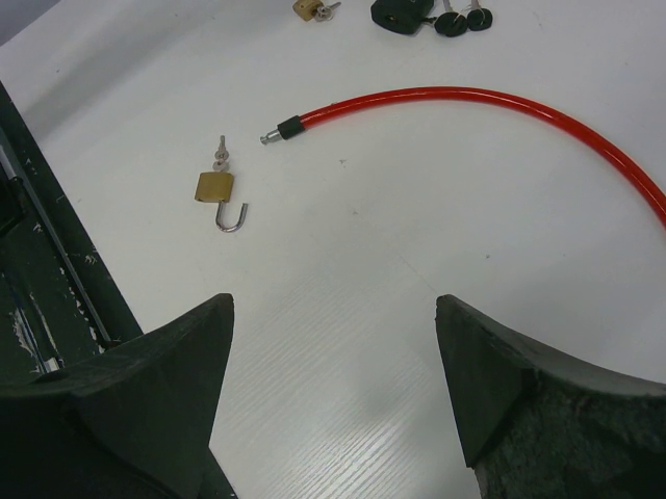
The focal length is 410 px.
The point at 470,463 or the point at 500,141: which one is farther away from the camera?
The point at 500,141

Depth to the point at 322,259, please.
About 38.9 cm

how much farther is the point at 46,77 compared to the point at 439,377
About 24.7 cm

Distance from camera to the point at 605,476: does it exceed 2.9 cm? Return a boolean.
True

